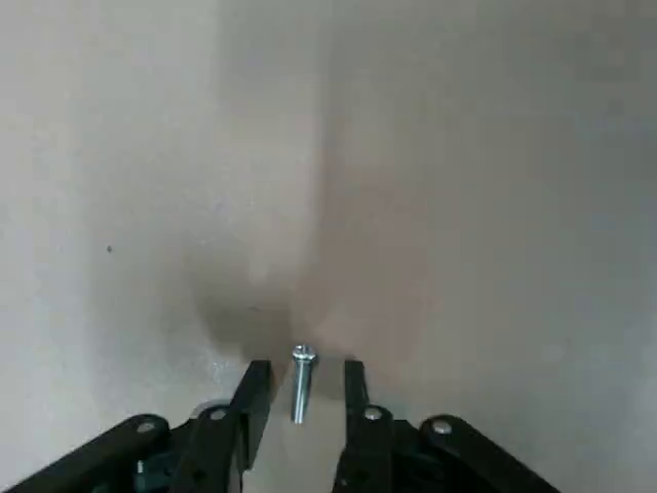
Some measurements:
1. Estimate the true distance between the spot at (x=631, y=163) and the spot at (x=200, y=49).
Measured point to point, the spot at (x=631, y=163) and the spot at (x=200, y=49) are 15.7 centimetres apart.
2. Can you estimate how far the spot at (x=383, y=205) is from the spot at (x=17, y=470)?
The estimated distance from the spot at (x=383, y=205) to the spot at (x=17, y=470) is 18.4 centimetres.
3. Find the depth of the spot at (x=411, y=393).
The image puts the spot at (x=411, y=393) at a depth of 16.1 centimetres.
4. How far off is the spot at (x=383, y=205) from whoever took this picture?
The camera sees the spot at (x=383, y=205) at a depth of 14.4 centimetres.
